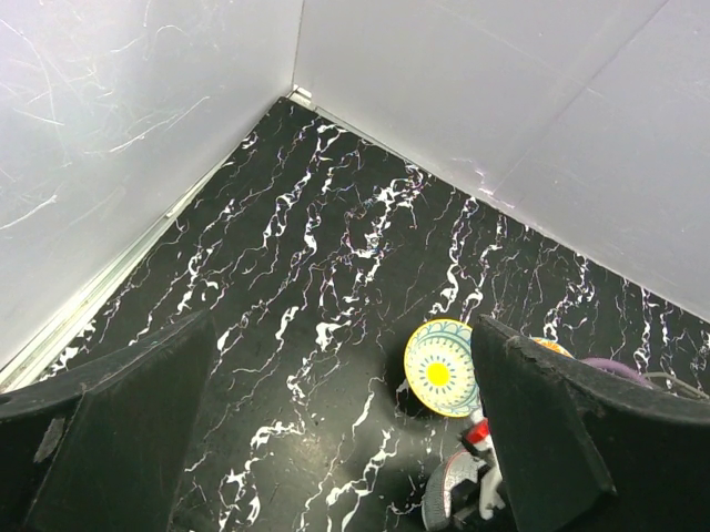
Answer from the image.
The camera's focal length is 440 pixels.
<question>Based on this photo, what's the distance between point (x=413, y=296) and the yellow bowl at (x=440, y=367)? Answer in m.</question>
<answer>Around 0.110 m.</answer>
